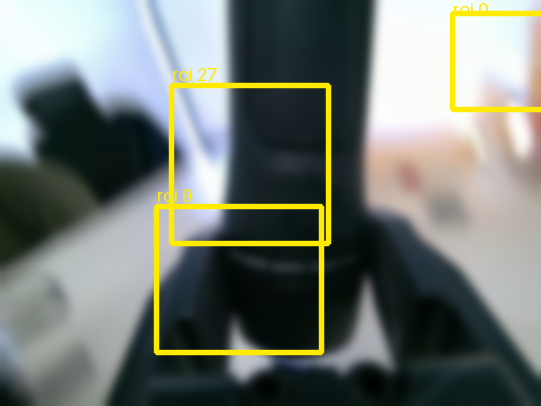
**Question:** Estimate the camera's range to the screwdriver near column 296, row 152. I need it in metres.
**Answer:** About 0.071 m from the camera.

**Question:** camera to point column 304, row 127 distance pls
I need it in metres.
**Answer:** Somewhere near 0.070 m.

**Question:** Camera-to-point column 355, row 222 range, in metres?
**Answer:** About 0.078 m.

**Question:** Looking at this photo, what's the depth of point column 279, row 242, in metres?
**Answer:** 0.075 m, roughly.

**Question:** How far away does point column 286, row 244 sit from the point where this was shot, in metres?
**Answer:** 0.075 m or so.

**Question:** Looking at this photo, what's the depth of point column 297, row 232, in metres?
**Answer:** Looks like 0.075 m.

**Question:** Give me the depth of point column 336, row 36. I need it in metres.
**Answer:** Roughly 0.066 m from the viewpoint.

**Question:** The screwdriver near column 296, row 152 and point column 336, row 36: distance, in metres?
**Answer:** Around 0.025 m, point to point.

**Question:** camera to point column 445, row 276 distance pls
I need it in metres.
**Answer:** That's 0.064 m.

